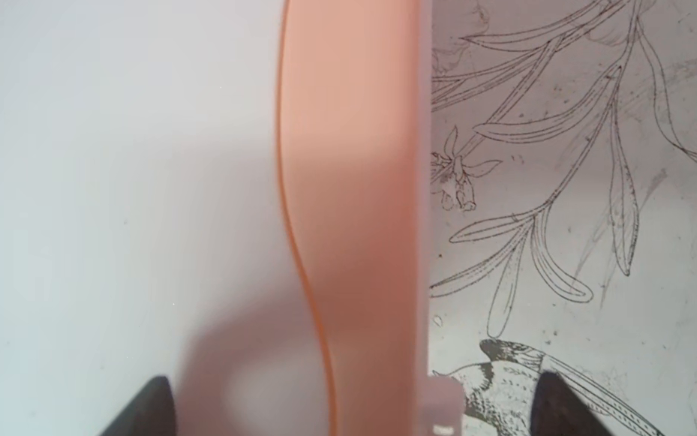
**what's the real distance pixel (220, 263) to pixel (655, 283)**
8.9 in.

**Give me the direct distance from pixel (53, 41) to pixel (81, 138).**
0.8 in.

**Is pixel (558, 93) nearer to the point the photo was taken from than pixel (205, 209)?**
No.

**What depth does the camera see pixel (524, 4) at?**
9.8 in.

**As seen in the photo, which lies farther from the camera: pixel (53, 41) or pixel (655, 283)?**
Pixel (655, 283).

